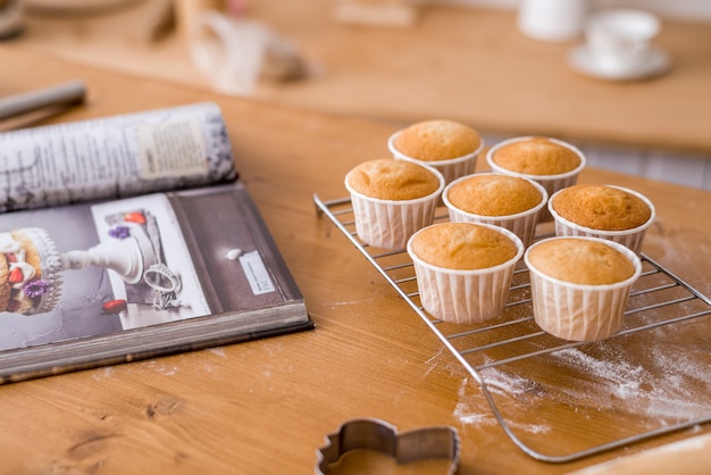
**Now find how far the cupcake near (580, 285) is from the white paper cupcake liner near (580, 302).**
about 0.012 metres

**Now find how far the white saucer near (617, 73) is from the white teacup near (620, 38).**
about 0.046 metres

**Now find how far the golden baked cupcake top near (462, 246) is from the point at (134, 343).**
about 0.234 metres

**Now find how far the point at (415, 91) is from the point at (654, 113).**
about 0.281 metres

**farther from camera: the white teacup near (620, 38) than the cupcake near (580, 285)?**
yes

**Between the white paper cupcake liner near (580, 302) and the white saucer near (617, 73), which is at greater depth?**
the white saucer

